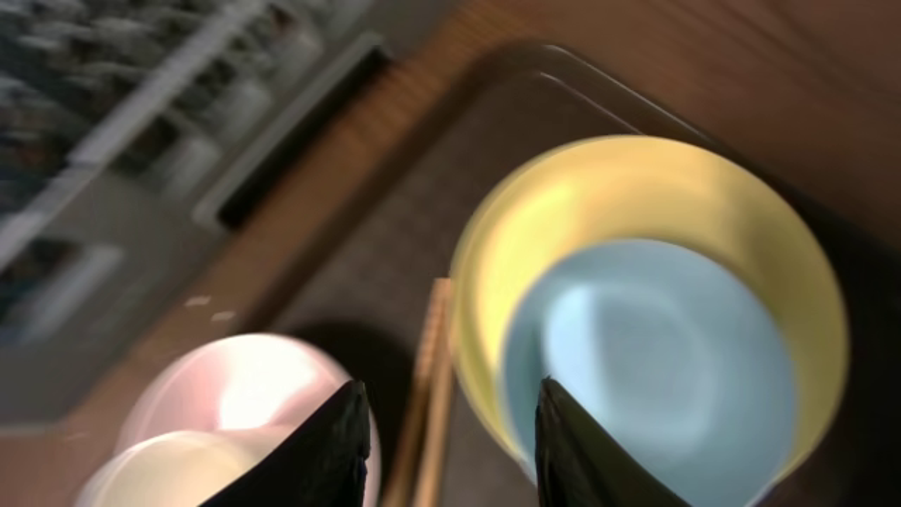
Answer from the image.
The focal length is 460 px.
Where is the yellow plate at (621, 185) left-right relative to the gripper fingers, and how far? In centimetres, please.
Right: 9.7 centimetres.
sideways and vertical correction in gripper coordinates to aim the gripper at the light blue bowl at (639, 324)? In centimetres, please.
Right: 10.0 centimetres, then down: 6.2 centimetres.
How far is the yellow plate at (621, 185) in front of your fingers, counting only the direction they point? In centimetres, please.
17.7 centimetres.
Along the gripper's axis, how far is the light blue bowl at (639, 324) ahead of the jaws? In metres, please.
0.129 metres.
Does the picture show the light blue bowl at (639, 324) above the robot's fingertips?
Yes.
